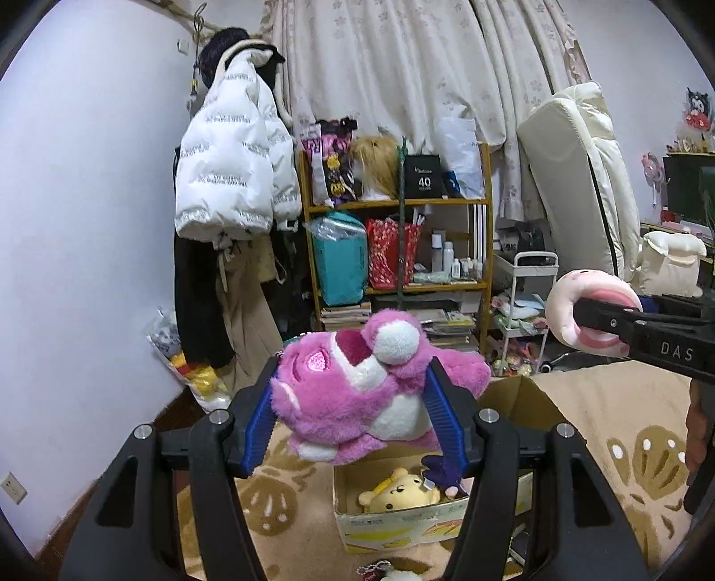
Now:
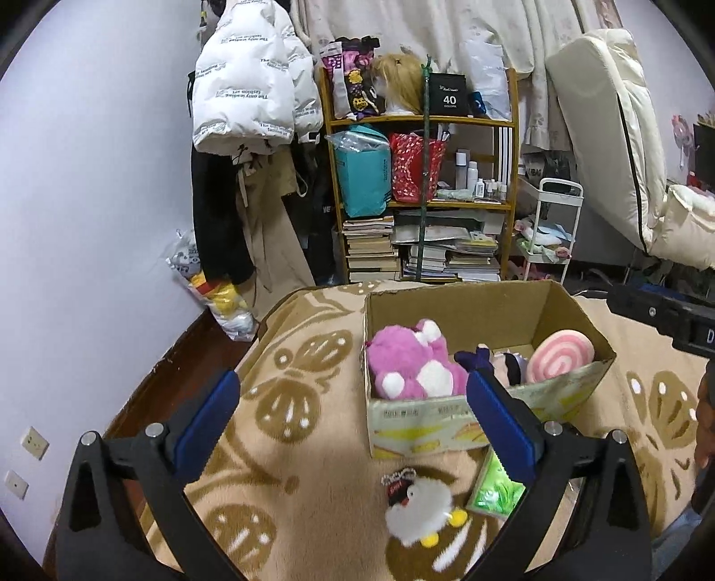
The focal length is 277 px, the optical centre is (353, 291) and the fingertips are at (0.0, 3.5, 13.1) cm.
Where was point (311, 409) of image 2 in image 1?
[289, 505]
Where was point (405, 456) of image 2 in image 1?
[379, 550]
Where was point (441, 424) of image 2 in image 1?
[409, 527]
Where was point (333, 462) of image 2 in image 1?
[310, 554]
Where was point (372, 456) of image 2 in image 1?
[346, 551]
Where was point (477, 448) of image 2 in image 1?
[449, 540]
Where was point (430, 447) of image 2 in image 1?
[402, 543]
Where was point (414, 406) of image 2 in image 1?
[379, 517]
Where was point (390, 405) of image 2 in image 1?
[356, 517]
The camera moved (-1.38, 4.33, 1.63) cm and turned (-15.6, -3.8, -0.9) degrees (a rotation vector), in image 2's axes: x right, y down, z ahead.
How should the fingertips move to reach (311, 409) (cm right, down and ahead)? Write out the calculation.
In image 1: (289, 505)
Lens distortion: too large to triangulate
Estimated depth ≈ 31.4 cm
Right of the camera ≈ -5.2 cm
Down from the camera ≈ 14.4 cm
Offset = (right, down, depth) - fingertips = (-5.2, 14.4, 31.4) - (0.0, 3.5, 13.1) = (-5.2, 10.9, 18.3) cm
Between the fingers? no
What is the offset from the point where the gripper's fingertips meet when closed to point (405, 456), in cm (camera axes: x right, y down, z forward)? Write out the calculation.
In image 1: (379, 550)
Lens distortion: too large to triangulate
Estimated depth ≈ 23.0 cm
Right of the camera ≈ 5.1 cm
Down from the camera ≈ 16.0 cm
Offset = (right, down, depth) - fingertips = (5.1, 16.0, 23.0) - (0.0, 3.5, 13.1) = (5.1, 12.5, 9.9) cm
Between the fingers? no
